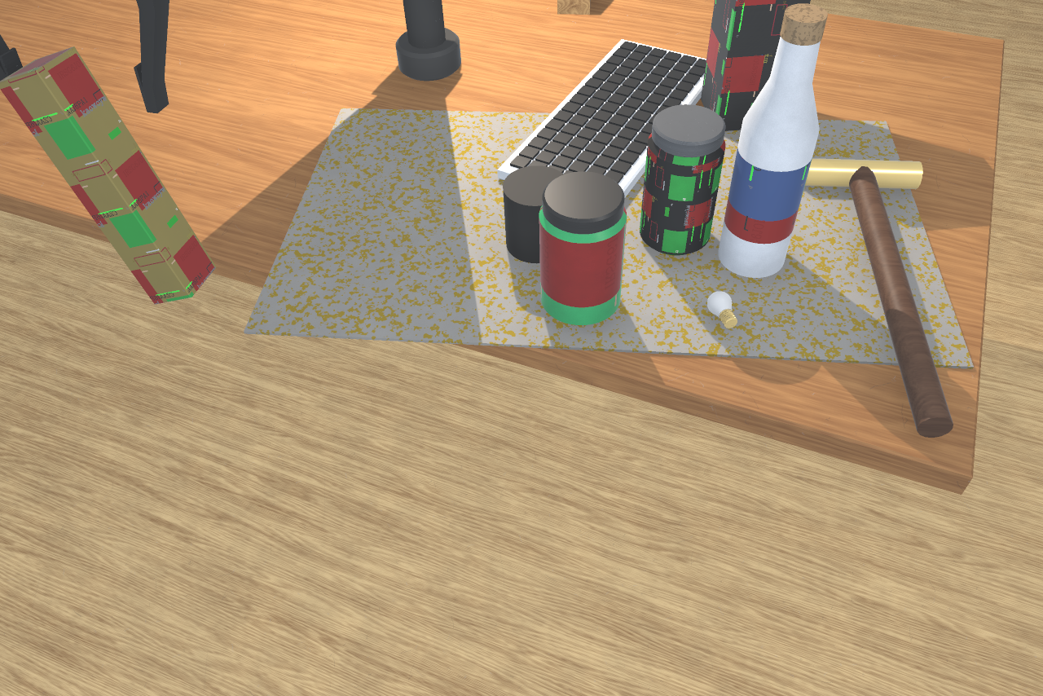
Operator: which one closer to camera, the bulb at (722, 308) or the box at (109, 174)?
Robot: box
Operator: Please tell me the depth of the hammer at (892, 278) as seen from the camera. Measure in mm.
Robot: 710
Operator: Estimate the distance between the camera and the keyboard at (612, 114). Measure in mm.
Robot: 913
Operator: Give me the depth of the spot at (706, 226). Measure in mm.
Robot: 756
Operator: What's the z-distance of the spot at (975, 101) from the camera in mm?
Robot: 938
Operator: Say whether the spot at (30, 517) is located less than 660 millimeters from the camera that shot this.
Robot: no
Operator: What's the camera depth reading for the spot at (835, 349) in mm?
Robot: 691
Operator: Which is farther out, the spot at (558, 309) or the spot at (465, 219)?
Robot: spot at (465, 219)
